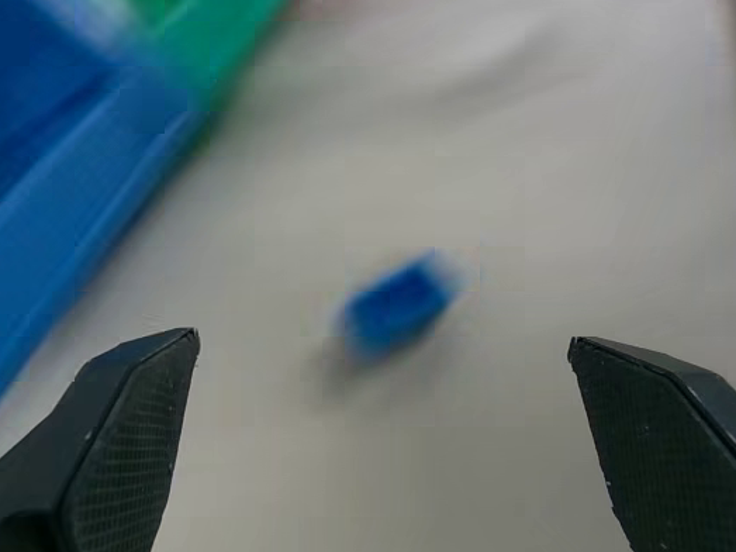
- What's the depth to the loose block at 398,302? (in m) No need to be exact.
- Approximately 0.16 meters.
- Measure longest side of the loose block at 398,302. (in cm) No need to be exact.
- I'd guess 4 centimeters.
